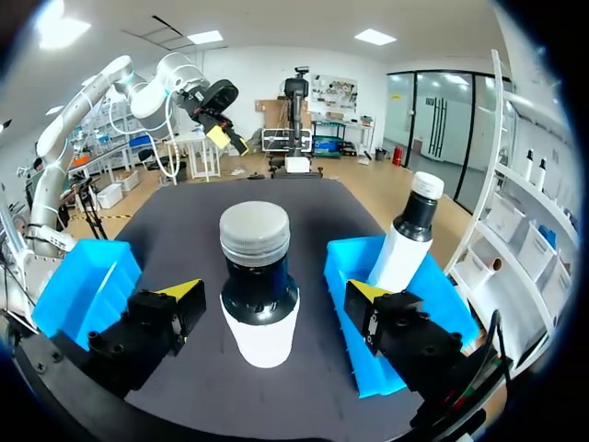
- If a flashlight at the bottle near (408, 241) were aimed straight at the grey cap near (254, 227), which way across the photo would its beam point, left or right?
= left
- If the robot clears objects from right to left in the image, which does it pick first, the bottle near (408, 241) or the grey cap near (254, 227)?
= the bottle
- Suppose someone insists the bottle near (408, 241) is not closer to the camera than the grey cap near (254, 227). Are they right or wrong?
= right
